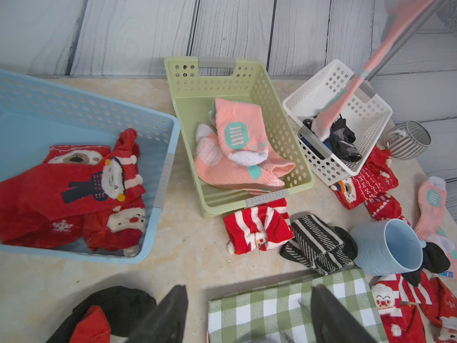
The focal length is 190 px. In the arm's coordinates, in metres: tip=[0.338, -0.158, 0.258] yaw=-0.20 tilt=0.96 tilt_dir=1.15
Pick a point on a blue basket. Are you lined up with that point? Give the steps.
Blue basket: pixel (24, 113)
Going straight down, the gripper lands at: (197, 285)
Offset right in the image ~ -0.303 m
Offset up in the image ~ 0.237 m
Image right, in the arm's axes = (cos(yaw), sin(yaw)) = (cos(-0.20), sin(-0.20)) = (0.980, -0.199)
Image up, in the arm's axes = (-sin(yaw), cos(yaw)) = (0.199, 0.980)
Move = offset right * image right + offset up * image up = -0.303 * (0.980, -0.199) + 0.237 * (0.199, 0.980) = (-0.250, 0.293) m
Goal = tip + move = (0.338, -0.158) + (-0.250, 0.293) = (0.088, 0.135) m
Distance to move = sqrt((-0.250)**2 + 0.293**2) = 0.385 m
Lined up (within 0.02 m)? 0.385 >= 0.02, so no
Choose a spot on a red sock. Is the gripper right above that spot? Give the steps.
Red sock: pixel (112, 227)
Going straight down, the gripper lands at: (197, 285)
Offset right in the image ~ -0.130 m
Offset up in the image ~ 0.069 m
Image right, in the arm's axes = (cos(yaw), sin(yaw)) = (cos(-0.20), sin(-0.20)) = (0.980, -0.199)
Image up, in the arm's axes = (-sin(yaw), cos(yaw)) = (0.199, 0.980)
Move = offset right * image right + offset up * image up = -0.130 * (0.980, -0.199) + 0.069 * (0.199, 0.980) = (-0.114, 0.093) m
Goal = tip + move = (0.338, -0.158) + (-0.114, 0.093) = (0.224, -0.065) m
Distance to move = sqrt((-0.114)**2 + 0.093**2) = 0.147 m
Lined up (within 0.02 m)? 0.147 >= 0.02, so no
